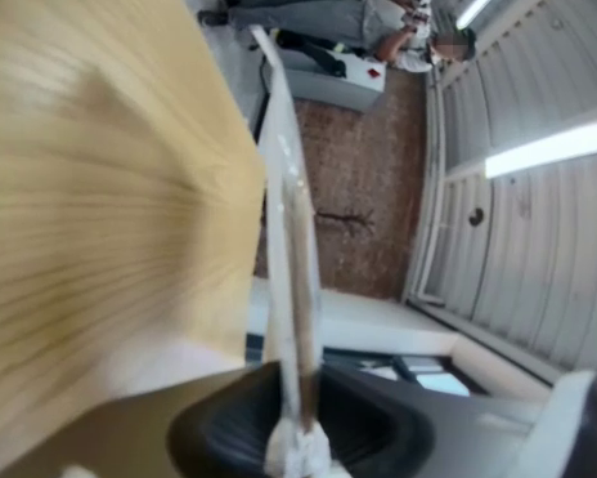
Q: Is the point at (259, 116) nearer than 400cm to the camera or not?
[A] No [B] Yes
A: [B] Yes
Q: depth from camera for the point at (259, 164)
[A] 39.4cm [B] 86.5cm
A: [A] 39.4cm
Q: Let me know the depth of the point at (241, 327).
[A] 41.7cm [B] 79.4cm
A: [A] 41.7cm
